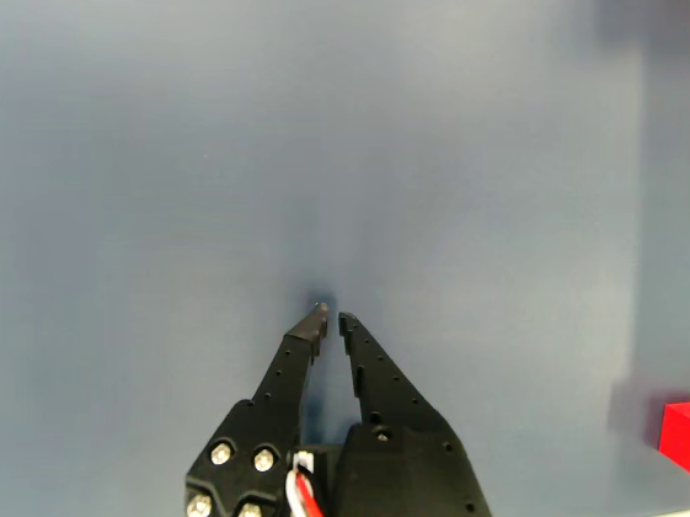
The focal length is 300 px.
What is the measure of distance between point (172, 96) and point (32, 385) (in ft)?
0.54

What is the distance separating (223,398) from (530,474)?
167mm

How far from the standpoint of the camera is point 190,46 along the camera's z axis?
143mm

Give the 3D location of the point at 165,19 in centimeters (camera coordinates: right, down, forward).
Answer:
(-9.1, -12.2, 14.2)

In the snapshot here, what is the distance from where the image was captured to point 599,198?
0.17 metres

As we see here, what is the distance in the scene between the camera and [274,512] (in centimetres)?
7.1

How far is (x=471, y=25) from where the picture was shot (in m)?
0.16

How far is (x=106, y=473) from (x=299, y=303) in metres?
0.13

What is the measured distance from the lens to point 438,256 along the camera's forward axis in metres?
0.16

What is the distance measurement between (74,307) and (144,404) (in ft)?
0.20

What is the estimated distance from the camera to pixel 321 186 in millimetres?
153

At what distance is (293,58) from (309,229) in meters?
0.09

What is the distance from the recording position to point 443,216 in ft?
0.53

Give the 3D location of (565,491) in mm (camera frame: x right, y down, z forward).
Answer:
(117, 125, 175)

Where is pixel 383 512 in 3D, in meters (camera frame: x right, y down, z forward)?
(0.008, 0.056, 0.070)

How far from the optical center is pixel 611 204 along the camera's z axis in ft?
0.56

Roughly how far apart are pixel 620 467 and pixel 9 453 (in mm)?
326

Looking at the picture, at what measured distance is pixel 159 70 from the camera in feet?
0.47
